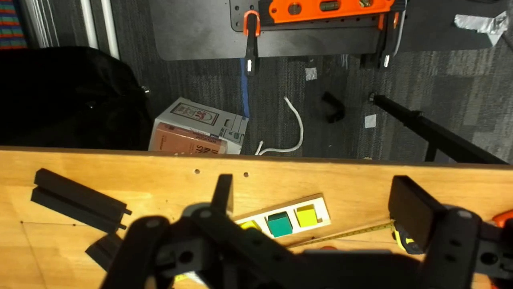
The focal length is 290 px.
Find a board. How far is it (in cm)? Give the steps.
Pixel: (320, 205)
Edge pixels: (279, 205), (287, 235)
Span in the image = sqrt((287 - 279)**2 + (235 - 205)**2) = 31 px
True span ~ 5.2 cm
Distance from the camera = focal length * true span / span in the image = 290 * 5.2 / 31 = 48.6 cm
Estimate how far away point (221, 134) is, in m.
1.16
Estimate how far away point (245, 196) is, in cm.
49.0
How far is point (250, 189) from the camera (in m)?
0.48
